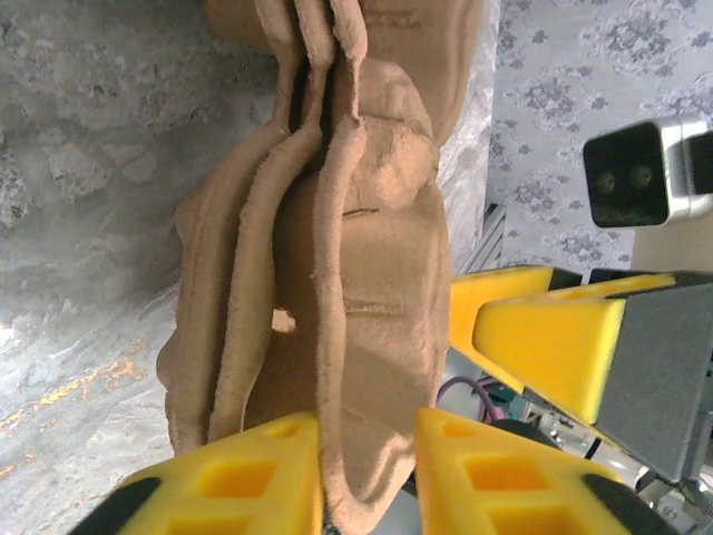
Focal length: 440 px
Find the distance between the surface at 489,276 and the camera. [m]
0.19 m
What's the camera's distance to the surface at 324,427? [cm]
8 cm
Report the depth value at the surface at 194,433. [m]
0.09 m
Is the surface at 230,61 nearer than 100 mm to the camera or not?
No
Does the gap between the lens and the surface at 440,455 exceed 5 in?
No
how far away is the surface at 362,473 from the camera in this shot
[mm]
95 mm
